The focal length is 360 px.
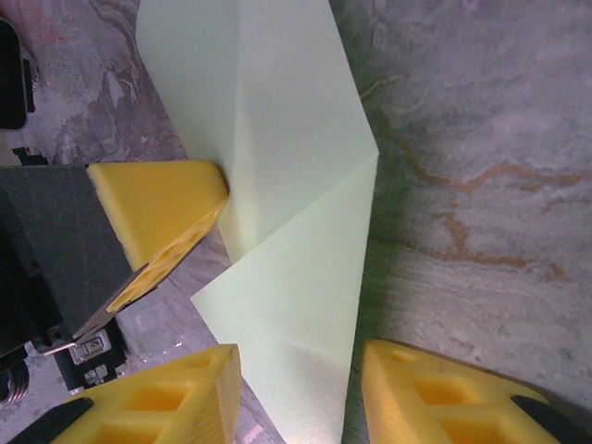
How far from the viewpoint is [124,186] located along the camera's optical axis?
0.107 metres

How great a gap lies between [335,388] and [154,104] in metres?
0.137

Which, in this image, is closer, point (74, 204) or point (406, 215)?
point (406, 215)

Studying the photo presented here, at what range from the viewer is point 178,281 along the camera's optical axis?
0.213 m

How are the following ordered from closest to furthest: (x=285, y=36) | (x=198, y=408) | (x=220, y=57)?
1. (x=198, y=408)
2. (x=285, y=36)
3. (x=220, y=57)

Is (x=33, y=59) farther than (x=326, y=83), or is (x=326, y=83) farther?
(x=33, y=59)

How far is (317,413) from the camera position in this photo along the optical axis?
125mm

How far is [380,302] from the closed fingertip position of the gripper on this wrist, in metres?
0.025

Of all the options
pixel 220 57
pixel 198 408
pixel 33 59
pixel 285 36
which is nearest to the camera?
pixel 198 408

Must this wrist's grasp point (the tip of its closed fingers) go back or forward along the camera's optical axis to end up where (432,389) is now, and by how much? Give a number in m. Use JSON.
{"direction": "back", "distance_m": 0.022}

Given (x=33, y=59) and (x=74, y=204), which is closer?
(x=74, y=204)

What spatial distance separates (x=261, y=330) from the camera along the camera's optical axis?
5.20 inches

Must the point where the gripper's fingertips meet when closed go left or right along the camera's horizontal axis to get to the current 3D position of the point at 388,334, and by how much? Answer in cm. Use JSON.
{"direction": "right", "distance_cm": 2.3}

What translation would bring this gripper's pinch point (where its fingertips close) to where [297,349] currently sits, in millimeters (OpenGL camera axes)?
(-1, -6, -24)

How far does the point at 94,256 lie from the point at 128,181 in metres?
0.025

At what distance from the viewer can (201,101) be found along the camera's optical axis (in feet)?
0.406

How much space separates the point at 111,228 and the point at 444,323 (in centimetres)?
9.4

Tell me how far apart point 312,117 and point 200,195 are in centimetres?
5.3

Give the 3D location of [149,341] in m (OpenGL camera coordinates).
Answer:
(-0.137, -0.111, -0.333)

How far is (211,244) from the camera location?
161mm

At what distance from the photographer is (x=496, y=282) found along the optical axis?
2.68 inches

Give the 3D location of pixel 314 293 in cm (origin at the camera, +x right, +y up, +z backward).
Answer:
(0.5, -2.0, -10.2)

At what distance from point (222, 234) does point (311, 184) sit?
0.065 metres

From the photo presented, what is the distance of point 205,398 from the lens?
0.210ft

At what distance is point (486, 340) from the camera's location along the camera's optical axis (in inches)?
2.89

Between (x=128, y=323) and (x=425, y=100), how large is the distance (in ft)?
1.321

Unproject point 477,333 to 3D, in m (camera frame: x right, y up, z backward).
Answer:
(0.037, -0.023, -0.074)
